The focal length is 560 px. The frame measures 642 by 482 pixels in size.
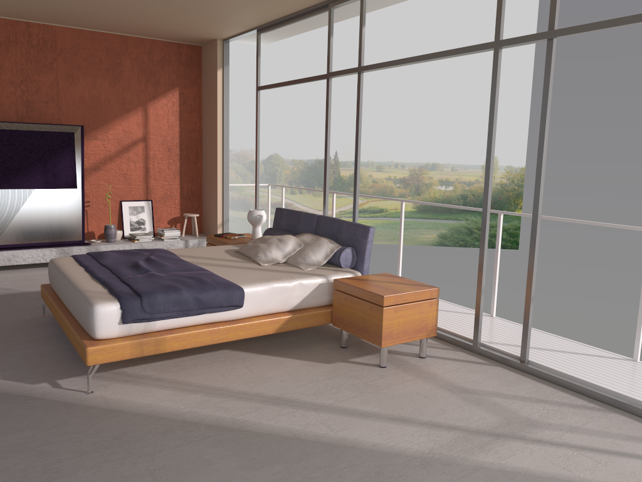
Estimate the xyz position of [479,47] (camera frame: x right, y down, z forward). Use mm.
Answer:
(1220, -1485, 4267)

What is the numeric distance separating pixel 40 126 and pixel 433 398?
601 centimetres

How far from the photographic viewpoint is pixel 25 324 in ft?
16.2

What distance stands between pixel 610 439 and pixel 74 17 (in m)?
7.16

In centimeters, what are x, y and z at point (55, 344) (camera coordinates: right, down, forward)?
(-212, 82, 444)

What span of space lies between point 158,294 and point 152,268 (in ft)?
2.54

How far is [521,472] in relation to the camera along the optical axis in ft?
9.16

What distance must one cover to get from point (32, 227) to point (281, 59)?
62.8 ft

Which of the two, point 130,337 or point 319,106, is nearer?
point 130,337

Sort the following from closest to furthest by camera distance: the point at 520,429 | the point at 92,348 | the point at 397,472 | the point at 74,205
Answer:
the point at 397,472 < the point at 520,429 < the point at 92,348 < the point at 74,205

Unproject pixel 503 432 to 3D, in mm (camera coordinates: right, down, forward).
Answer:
(1046, 1100, 3194)

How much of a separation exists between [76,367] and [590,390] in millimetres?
3553

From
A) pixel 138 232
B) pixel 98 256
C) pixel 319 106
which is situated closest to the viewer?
pixel 98 256

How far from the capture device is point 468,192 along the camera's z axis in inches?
965

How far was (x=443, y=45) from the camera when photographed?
23699 mm

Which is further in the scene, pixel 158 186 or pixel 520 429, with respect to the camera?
pixel 158 186

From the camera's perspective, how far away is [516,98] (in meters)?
23.7

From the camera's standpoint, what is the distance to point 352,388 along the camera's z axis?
374 centimetres

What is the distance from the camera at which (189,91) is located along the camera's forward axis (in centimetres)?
844

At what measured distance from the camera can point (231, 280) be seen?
433 cm

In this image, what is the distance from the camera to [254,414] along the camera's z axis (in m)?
3.33

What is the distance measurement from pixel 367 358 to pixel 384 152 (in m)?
21.0

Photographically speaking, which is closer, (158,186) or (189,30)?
(189,30)
